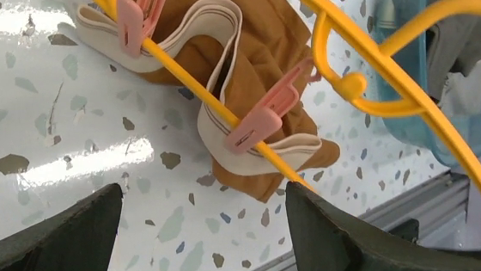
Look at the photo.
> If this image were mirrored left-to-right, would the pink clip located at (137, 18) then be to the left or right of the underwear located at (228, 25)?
right
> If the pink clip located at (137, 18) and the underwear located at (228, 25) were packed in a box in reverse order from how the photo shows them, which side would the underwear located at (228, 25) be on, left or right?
left
